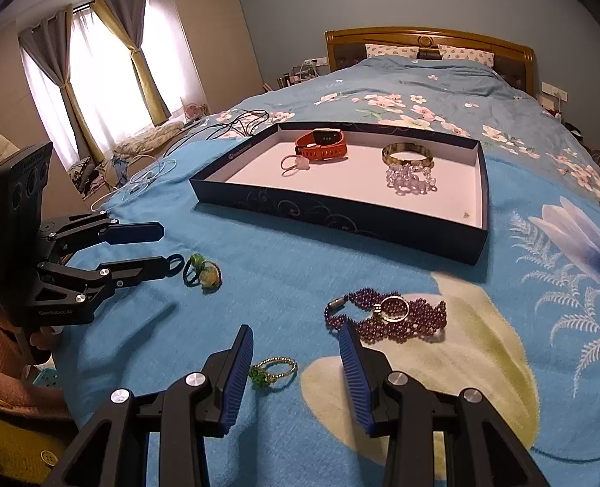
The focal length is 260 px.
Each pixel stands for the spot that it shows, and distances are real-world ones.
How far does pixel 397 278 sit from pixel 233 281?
0.379ft

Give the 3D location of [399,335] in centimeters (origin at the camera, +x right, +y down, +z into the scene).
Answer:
(5.6, 5.0, 13.0)

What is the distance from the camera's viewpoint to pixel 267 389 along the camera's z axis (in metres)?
0.121

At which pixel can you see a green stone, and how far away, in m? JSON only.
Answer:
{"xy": [273, 372], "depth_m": 0.128}

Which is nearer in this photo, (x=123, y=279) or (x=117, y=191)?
(x=123, y=279)

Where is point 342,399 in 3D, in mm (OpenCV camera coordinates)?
(22, 76, 110)

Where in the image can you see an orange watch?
(321, 144)

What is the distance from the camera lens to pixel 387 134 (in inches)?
11.89

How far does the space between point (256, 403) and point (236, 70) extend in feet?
9.753

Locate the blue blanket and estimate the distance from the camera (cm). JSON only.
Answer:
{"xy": [276, 270], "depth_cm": 18.6}

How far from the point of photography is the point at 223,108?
91.57 inches

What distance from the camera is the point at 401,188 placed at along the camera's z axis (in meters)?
0.234

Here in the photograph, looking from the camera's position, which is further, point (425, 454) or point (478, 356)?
point (478, 356)

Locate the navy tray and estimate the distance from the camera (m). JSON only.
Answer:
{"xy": [335, 218], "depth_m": 0.199}

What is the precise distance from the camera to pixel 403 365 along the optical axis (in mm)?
116

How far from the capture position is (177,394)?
63 millimetres

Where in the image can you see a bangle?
(406, 154)

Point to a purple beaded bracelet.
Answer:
[386, 315]

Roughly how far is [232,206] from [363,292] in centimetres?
16.9

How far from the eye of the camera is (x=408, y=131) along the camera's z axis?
0.285m

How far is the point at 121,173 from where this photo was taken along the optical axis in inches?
66.44

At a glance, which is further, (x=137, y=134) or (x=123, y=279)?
(x=137, y=134)

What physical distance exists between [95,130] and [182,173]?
2.242 meters
